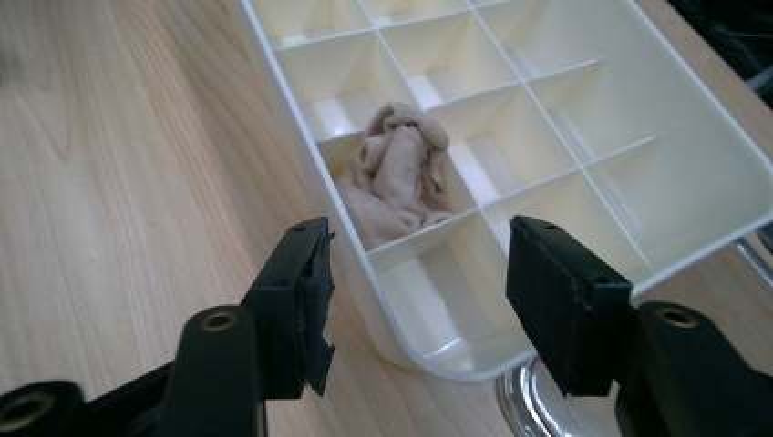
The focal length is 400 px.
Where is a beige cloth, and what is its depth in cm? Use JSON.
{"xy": [391, 186], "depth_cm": 17.7}
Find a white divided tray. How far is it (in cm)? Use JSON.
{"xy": [533, 122], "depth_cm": 22.5}
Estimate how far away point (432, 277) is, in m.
0.215
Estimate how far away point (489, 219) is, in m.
0.200
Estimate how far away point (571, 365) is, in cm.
7.4
